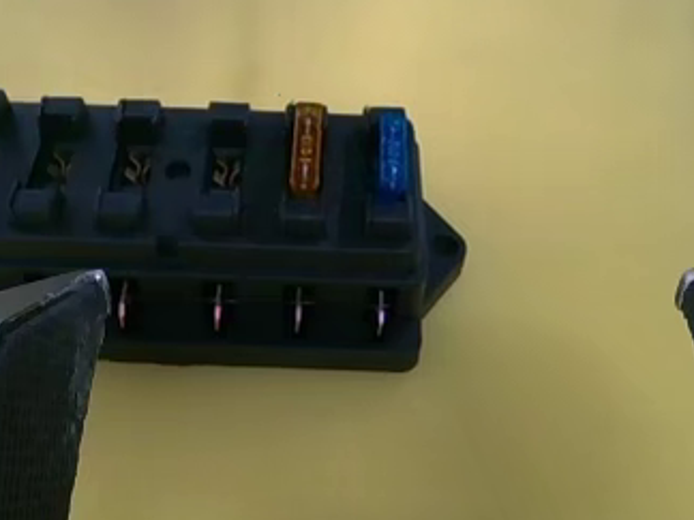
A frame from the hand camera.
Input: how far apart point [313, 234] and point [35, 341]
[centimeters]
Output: 7.6 centimeters
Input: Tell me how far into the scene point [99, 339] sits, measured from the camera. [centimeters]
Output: 10.2 centimeters
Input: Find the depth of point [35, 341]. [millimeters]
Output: 79 millimeters
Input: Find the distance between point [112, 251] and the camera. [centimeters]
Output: 14.9 centimeters
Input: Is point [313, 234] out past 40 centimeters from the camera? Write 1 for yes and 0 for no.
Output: 0
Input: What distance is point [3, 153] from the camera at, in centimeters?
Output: 15.7 centimeters
